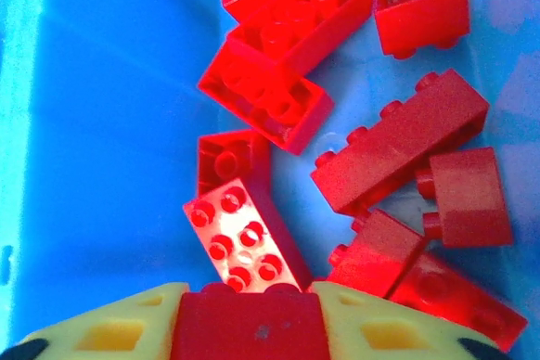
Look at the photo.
Q1. Locate a red lego and estimate the distance from the camera (cm). If something is missing from the image, reply "can't see it".
A1. (x=250, y=343), 7.0 centimeters

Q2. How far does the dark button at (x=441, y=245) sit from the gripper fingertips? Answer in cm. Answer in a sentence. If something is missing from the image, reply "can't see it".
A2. can't see it

